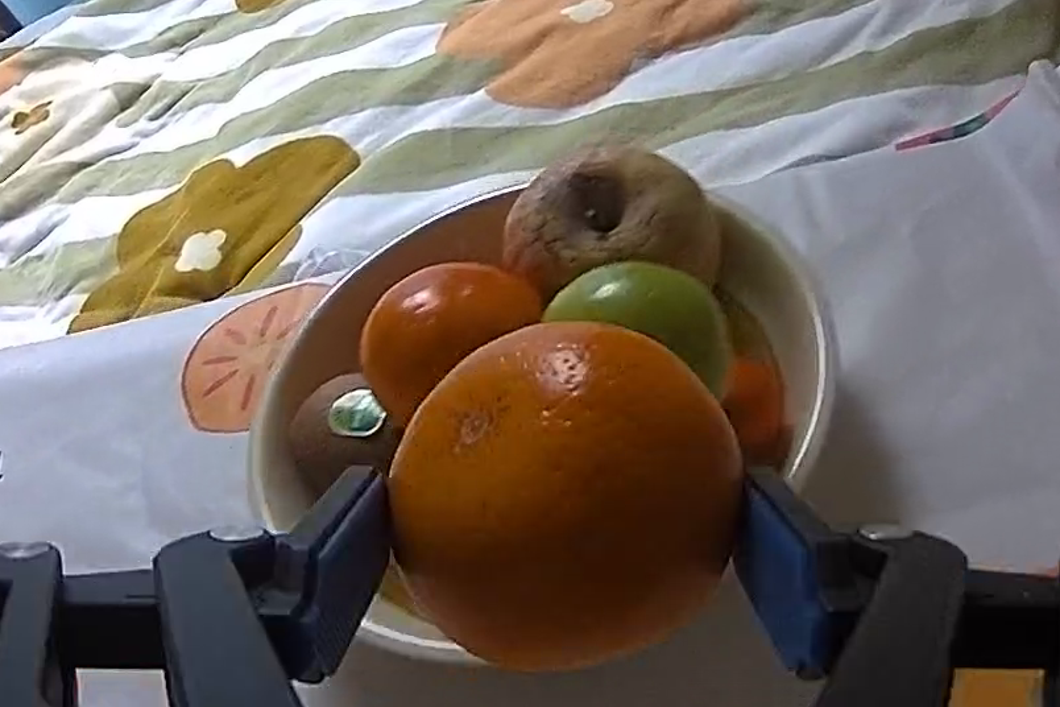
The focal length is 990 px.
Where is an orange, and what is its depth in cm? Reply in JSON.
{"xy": [566, 482], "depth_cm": 11.9}
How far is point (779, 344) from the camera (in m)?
0.325
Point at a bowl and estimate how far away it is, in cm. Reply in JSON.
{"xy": [764, 273], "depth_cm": 33.4}
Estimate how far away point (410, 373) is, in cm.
28.6
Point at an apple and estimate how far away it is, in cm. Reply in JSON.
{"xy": [661, 304], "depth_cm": 25.8}
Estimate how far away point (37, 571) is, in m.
0.084
